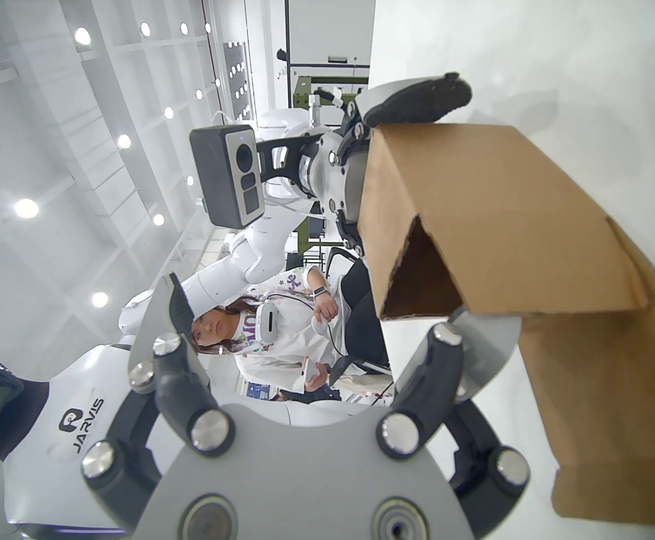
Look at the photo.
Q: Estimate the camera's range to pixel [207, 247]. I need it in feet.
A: 18.7 ft
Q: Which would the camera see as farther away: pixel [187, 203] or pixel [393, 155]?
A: pixel [187, 203]
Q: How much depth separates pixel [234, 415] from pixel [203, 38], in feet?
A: 16.1 ft
